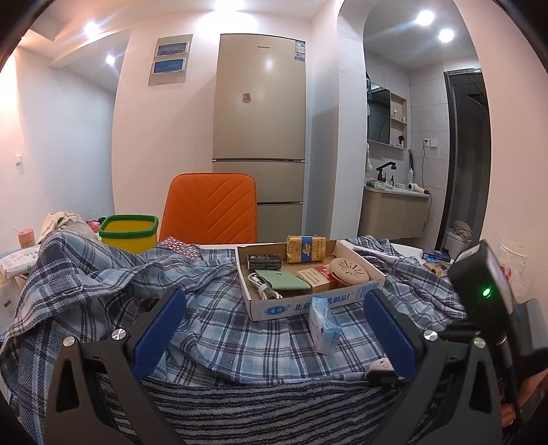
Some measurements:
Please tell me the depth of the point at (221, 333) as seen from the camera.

25.0 centimetres

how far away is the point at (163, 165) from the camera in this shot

142.7 centimetres

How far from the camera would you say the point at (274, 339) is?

24.5 centimetres

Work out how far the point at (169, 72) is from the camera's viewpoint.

117.8 centimetres

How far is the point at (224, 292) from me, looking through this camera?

33.8 centimetres

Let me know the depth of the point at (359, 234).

160.2 centimetres

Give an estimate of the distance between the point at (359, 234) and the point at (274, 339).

152.6 centimetres

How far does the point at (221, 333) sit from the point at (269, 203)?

97.3 centimetres

